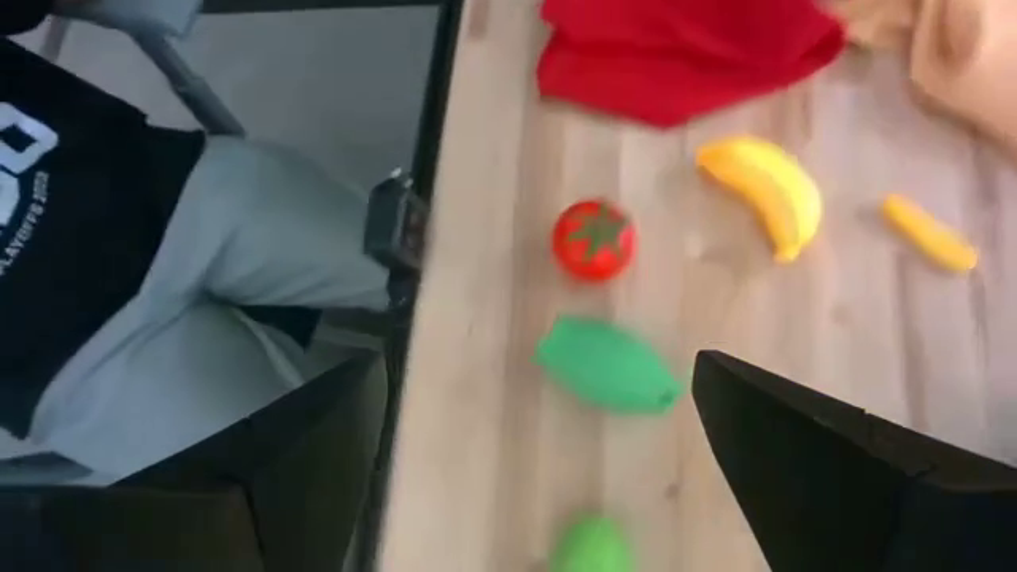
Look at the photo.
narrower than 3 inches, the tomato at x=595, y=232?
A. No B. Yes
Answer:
B
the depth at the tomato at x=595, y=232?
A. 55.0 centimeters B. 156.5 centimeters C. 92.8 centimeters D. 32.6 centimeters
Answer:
D
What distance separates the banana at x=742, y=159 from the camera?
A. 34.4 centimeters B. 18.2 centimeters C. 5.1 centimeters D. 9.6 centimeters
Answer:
A
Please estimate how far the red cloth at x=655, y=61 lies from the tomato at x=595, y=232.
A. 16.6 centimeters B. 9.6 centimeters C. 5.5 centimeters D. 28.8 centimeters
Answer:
A
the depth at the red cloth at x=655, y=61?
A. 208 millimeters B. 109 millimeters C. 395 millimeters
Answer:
C
